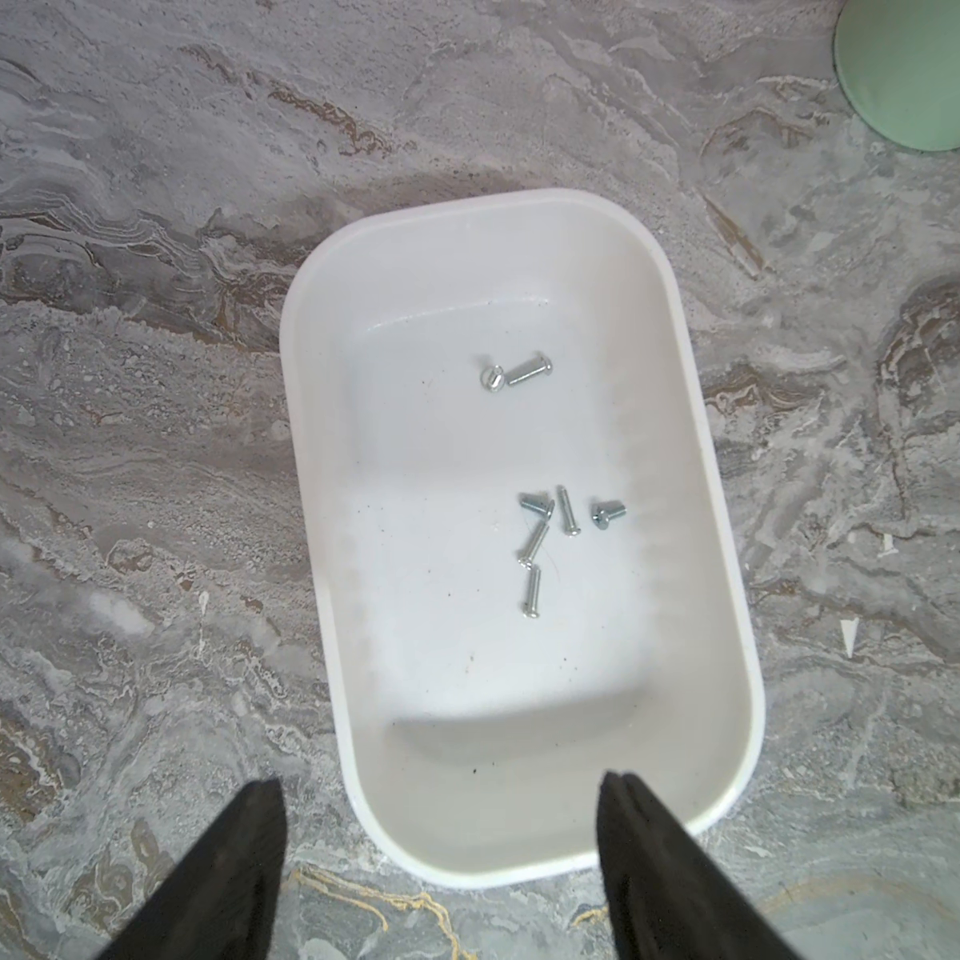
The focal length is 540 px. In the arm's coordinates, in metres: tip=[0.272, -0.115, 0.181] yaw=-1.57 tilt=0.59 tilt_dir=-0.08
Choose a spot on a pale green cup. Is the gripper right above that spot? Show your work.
Pale green cup: pixel (942, 65)
Spot straight below the gripper: (423, 646)
Gap right in the image ~ 0.248 m
Gap up in the image ~ 0.257 m
Image right, in the arm's axes = (cos(yaw), sin(yaw)) = (cos(-1.57), sin(-1.57)) = (0.001, -1.000)
Image up, in the arm's axes = (-sin(yaw), cos(yaw)) = (1.000, 0.001)
Move = gap right * image right + gap up * image up = 0.248 * (0.001, -1.000) + 0.257 * (1.000, 0.001) = (0.257, -0.248) m
Goal = tip + move = (0.272, -0.115) + (0.257, -0.248) = (0.529, -0.363) m
Distance to move = sqrt(0.257**2 + (-0.248)**2) = 0.357 m
Lined up (within 0.02 m)? 0.357 >= 0.02, so no
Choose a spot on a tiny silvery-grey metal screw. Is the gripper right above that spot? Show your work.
Tiny silvery-grey metal screw: pixel (606, 511)
Spot straight below the gripper: (423, 646)
Gap right in the image ~ 0.090 m
Gap up in the image ~ 0.060 m
Image right, in the arm's axes = (cos(yaw), sin(yaw)) = (cos(-1.57), sin(-1.57)) = (0.001, -1.000)
Image up, in the arm's axes = (-sin(yaw), cos(yaw)) = (1.000, 0.001)
Move = gap right * image right + gap up * image up = 0.090 * (0.001, -1.000) + 0.060 * (1.000, 0.001) = (0.060, -0.090) m
Goal = tip + move = (0.272, -0.115) + (0.060, -0.090) = (0.332, -0.205) m
Distance to move = sqrt(0.060**2 + (-0.090)**2) = 0.108 m
Lined up (within 0.02 m)? 0.108 >= 0.02, so no
